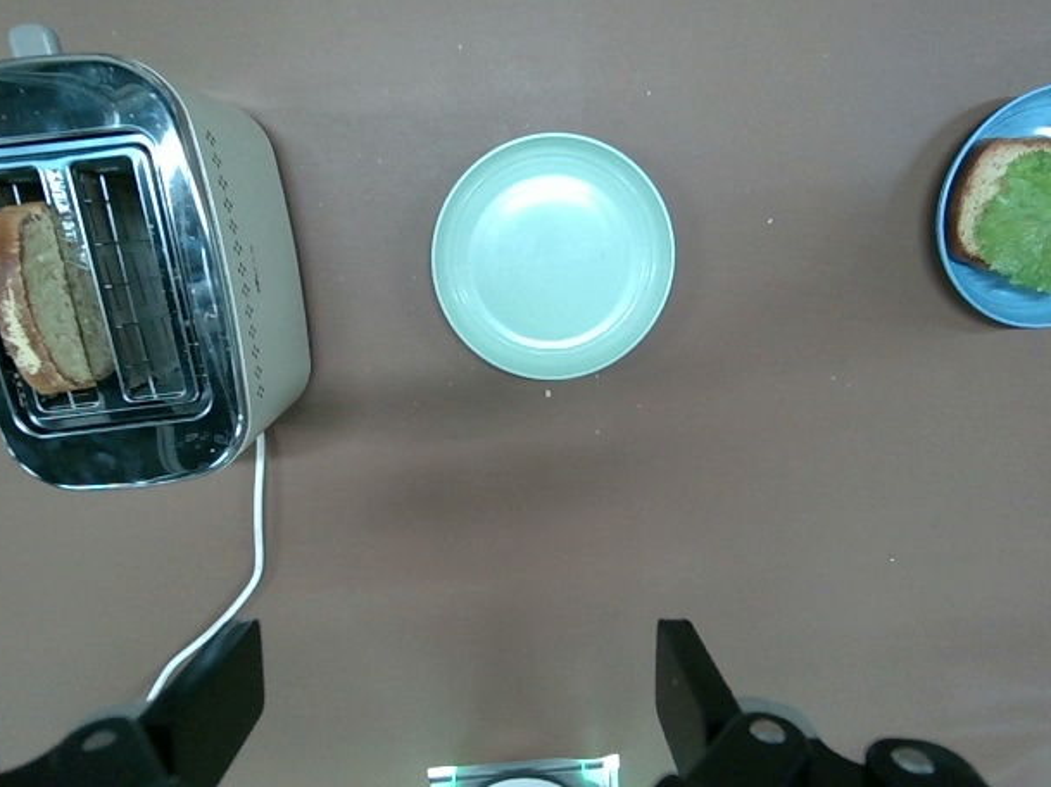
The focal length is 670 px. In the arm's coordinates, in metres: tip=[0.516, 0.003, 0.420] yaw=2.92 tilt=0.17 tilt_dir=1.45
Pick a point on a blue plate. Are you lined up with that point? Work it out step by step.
Blue plate: pixel (554, 244)
Where the gripper would land: (482, 330)
Gap right in the picture: about 0.061 m
Gap up in the picture: about 0.070 m
Picture right, in the arm's axes = (cos(yaw), sin(yaw)) = (cos(2.92), sin(2.92)) = (-0.976, 0.220)
Picture up, in the arm's axes = (-sin(yaw), cos(yaw)) = (-0.220, -0.976)
Move = gap right * picture right + gap up * picture up = 0.061 * (-0.976, 0.220) + 0.070 * (-0.220, -0.976) = (-0.075, -0.055) m
Goal = tip + move = (0.516, 0.003) + (-0.075, -0.055) = (0.441, -0.052) m
Length of the move = sqrt((-0.075)^2 + (-0.055)^2) = 0.093 m
Lined up (within 0.02 m)? 0.093 >= 0.02, so no
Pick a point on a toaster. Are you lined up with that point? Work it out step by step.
Toaster: pixel (159, 178)
Where the gripper would land: (482, 330)
Gap right in the picture: about -0.176 m
Gap up in the picture: about 0.120 m
Picture right, in the arm's axes = (cos(yaw), sin(yaw)) = (cos(2.92), sin(2.92)) = (-0.976, 0.220)
Picture up, in the arm's axes = (-sin(yaw), cos(yaw)) = (-0.220, -0.976)
Move = gap right * picture right + gap up * picture up = -0.176 * (-0.976, 0.220) + 0.120 * (-0.220, -0.976) = (0.145, -0.156) m
Goal = tip + move = (0.516, 0.003) + (0.145, -0.156) = (0.661, -0.153) m
Length of the move = sqrt(0.145^2 + (-0.156)^2) = 0.213 m
Lined up (within 0.02 m)? 0.213 >= 0.02, so no
